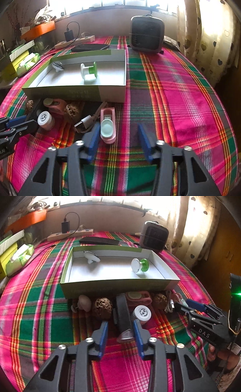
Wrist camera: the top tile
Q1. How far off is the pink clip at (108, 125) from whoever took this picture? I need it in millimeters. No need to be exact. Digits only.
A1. 106

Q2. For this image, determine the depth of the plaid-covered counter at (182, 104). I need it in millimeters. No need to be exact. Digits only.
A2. 151

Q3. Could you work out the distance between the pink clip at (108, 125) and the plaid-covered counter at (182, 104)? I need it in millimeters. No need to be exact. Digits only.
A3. 136

